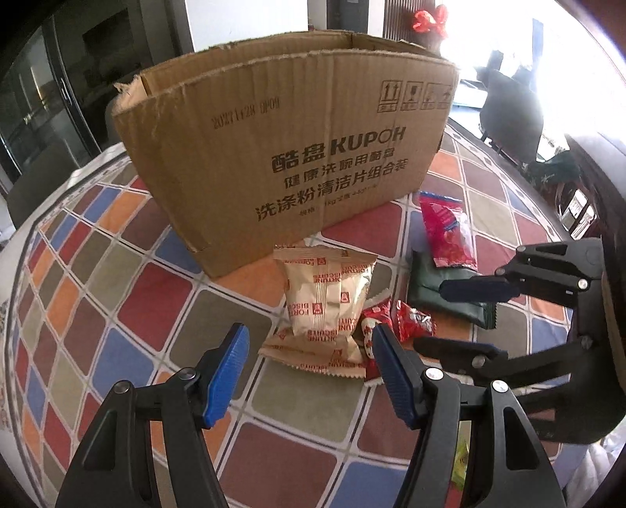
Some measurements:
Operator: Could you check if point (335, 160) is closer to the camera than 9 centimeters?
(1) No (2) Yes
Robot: 1
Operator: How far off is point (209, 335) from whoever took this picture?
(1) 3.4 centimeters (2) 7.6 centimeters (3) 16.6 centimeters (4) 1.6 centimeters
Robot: 3
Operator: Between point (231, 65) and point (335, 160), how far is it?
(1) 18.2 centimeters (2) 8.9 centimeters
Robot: 2
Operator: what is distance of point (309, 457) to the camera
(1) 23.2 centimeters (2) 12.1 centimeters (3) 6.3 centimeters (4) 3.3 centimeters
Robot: 2
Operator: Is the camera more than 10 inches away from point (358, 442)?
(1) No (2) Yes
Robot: 1
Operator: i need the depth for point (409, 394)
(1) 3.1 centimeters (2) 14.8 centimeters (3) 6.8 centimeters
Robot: 3
